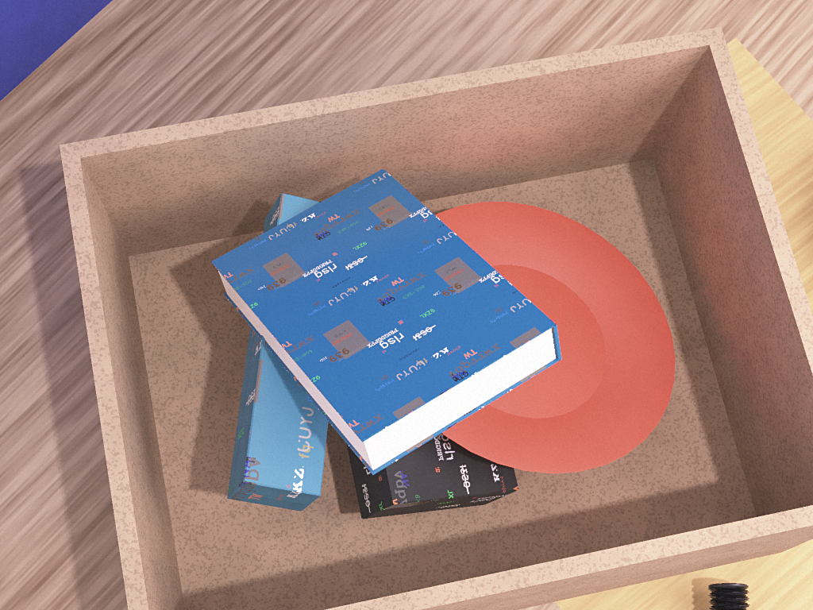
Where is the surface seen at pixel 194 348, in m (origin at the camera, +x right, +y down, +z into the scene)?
(-0.144, 0.029, 0.913)

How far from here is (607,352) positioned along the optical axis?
2.903 feet

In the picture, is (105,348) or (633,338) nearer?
(105,348)

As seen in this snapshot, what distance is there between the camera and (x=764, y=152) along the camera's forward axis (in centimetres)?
97.3

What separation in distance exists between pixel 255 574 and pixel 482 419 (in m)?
0.18

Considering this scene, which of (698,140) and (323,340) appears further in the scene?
(698,140)

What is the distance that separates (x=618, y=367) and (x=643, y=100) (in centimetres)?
17.4

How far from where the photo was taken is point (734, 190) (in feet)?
2.67

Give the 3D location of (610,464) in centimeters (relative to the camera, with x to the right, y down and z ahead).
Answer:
(13.7, 10.7, 89.7)

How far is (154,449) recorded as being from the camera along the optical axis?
2.826ft

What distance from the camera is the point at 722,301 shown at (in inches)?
34.44

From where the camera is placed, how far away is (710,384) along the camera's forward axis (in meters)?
0.92

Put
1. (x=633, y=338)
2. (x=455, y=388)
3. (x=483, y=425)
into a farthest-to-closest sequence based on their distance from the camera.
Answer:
(x=633, y=338) → (x=483, y=425) → (x=455, y=388)

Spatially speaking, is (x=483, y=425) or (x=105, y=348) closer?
(x=105, y=348)

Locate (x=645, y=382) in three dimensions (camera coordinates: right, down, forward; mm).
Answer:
(155, 50, 869)

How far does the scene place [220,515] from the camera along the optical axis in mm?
878

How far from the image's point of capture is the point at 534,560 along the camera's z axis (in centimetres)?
87.6

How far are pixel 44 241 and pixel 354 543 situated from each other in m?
0.30

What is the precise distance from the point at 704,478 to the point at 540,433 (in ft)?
0.45

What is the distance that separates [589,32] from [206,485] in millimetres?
435

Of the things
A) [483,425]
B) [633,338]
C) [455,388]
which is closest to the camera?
[455,388]

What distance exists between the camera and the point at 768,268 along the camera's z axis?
78.2cm

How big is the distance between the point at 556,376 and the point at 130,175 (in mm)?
296
